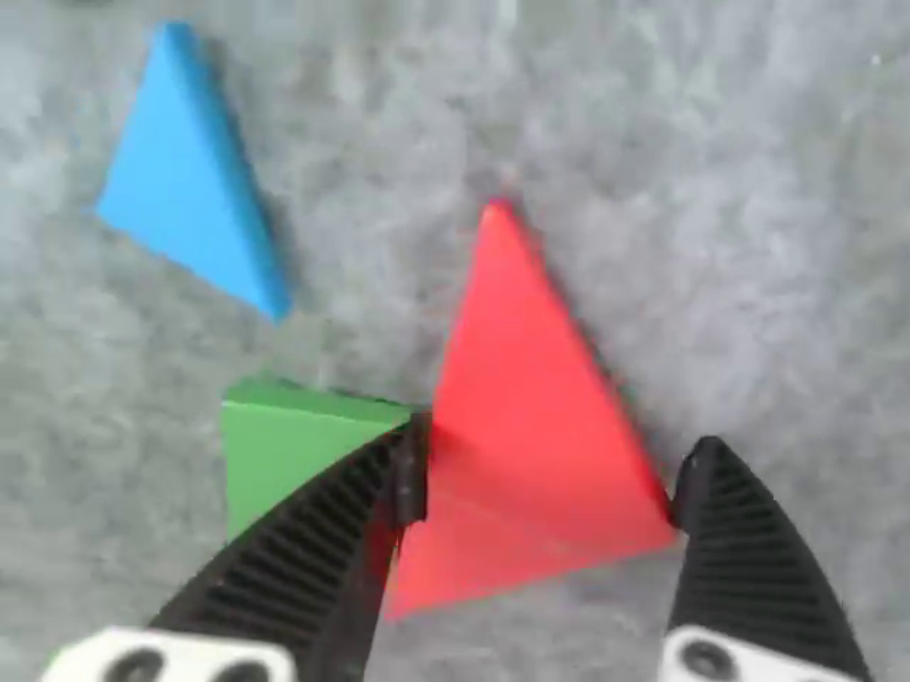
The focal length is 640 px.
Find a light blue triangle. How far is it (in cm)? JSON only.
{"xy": [186, 176], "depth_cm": 10.5}
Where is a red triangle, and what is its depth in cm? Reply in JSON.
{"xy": [526, 412], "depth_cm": 11.6}
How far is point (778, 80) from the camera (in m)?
0.10
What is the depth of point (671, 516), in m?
0.12
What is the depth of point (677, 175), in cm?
10.4
